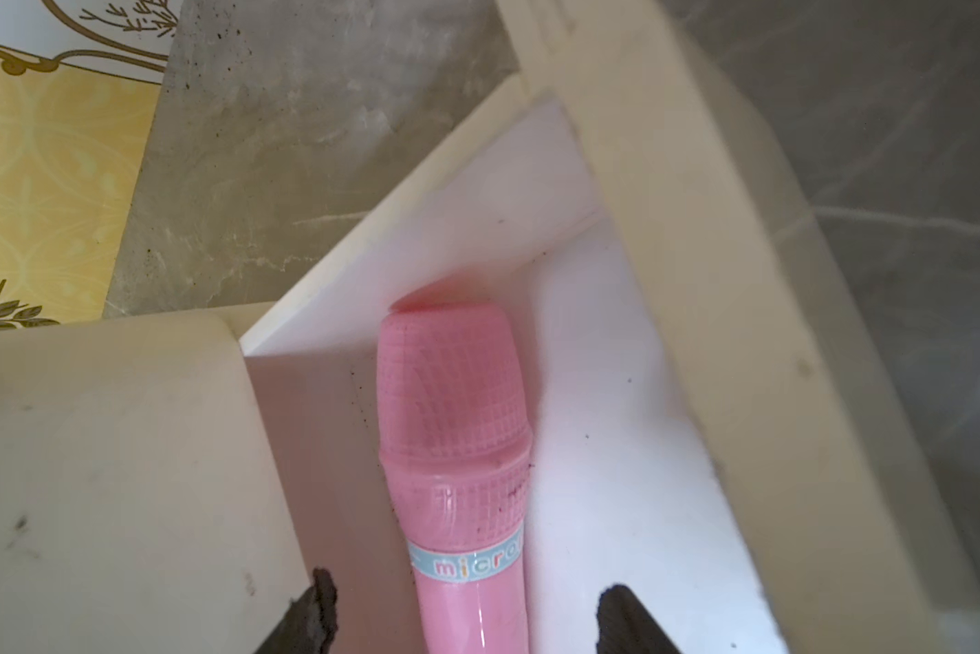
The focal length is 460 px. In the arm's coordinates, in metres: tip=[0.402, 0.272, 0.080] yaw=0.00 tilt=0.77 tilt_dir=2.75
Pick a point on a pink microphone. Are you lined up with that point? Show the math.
Pink microphone: pixel (455, 431)
Spot straight below the gripper: (607, 483)
Offset right in the image ≈ -0.029 m
Offset up in the image ≈ 0.020 m
Image right, in the arm's axes = (cos(yaw), sin(yaw)) = (cos(0.00), sin(0.00)) = (1.000, 0.000)
Image up, in the arm's axes = (-sin(yaw), cos(yaw)) = (0.000, 1.000)
Move = offset right * image right + offset up * image up = -0.029 * (1.000, 0.000) + 0.020 * (0.000, 1.000) = (-0.029, 0.020) m
New position = tip + move = (0.402, 0.272) + (-0.029, 0.020) = (0.373, 0.292) m
Length of the move = sqrt((-0.029)^2 + 0.020^2) = 0.035 m
Lined up (within 0.02 m)? 0.035 >= 0.02, so no
